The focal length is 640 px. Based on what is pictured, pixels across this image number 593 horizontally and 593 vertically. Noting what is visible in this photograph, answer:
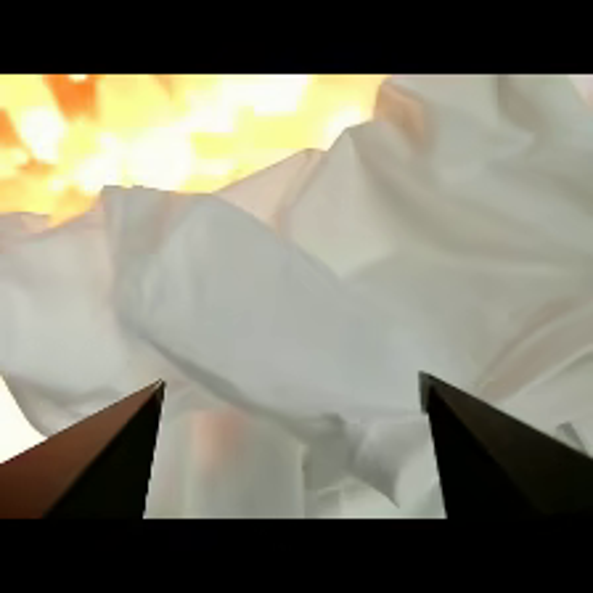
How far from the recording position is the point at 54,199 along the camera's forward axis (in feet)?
1.19

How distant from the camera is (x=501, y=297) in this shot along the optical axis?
0.44 metres

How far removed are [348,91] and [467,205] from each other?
10.8cm

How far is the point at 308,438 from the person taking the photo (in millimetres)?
436

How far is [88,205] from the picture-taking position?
371mm

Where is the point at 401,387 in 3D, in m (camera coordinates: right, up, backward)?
(0.084, -0.055, -0.431)

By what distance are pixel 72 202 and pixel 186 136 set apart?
77mm

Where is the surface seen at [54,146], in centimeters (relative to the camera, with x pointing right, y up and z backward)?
(-12.6, 9.1, -36.0)

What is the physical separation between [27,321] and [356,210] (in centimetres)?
21.0

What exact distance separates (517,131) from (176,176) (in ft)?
0.74

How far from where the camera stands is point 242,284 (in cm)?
39.7

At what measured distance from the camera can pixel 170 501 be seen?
0.42m

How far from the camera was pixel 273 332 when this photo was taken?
16.02 inches

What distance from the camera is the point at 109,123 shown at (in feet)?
1.20

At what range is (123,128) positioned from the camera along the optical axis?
0.37 m

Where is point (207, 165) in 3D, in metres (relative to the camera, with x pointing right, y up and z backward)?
(-0.042, 0.086, -0.385)

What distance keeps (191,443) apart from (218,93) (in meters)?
0.22

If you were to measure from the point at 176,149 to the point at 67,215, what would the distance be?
0.244ft
